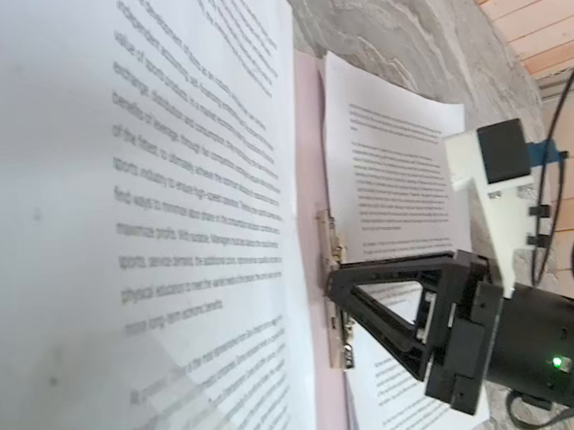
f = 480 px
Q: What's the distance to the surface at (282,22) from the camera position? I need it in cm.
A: around 31.5 cm
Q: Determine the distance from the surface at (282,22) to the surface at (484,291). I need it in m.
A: around 0.205 m
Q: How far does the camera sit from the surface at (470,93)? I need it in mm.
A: around 554 mm
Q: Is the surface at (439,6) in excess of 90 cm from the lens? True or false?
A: false
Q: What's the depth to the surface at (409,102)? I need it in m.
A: around 0.421 m
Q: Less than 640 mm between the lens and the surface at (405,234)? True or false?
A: true
